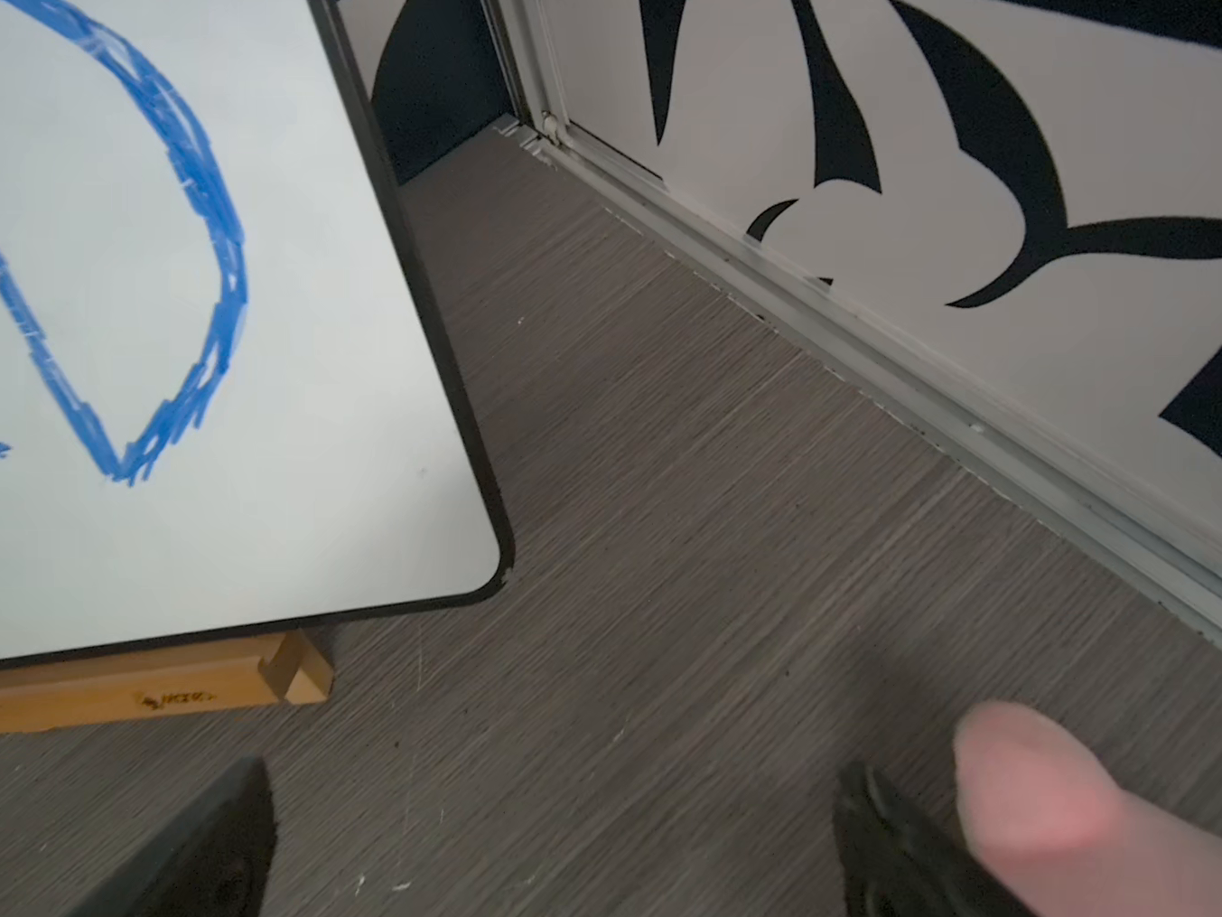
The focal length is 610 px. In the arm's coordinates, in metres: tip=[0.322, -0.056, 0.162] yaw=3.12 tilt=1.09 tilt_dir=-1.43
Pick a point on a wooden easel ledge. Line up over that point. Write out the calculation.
Wooden easel ledge: pixel (264, 670)
Spot straight below the gripper: (703, 844)
Gap right in the image ≈ -0.159 m
Gap up in the image ≈ 0.054 m
Image right, in the arm's axes = (cos(yaw), sin(yaw)) = (cos(3.12), sin(3.12)) = (-1.000, 0.022)
Image up, in the arm's axes = (-sin(yaw), cos(yaw)) = (-0.022, -1.000)
Move = gap right × image right + gap up × image up = -0.159 × (-1.000, 0.022) + 0.054 × (-0.022, -1.000) = (0.158, -0.057) m
Goal = tip + move = (0.322, -0.056) + (0.158, -0.057) = (0.480, -0.113) m
Length of the move = √(0.158² + (-0.057)²) = 0.168 m
Lined up to begin with (within 0.02 m)? 0.168 ≥ 0.02, so no
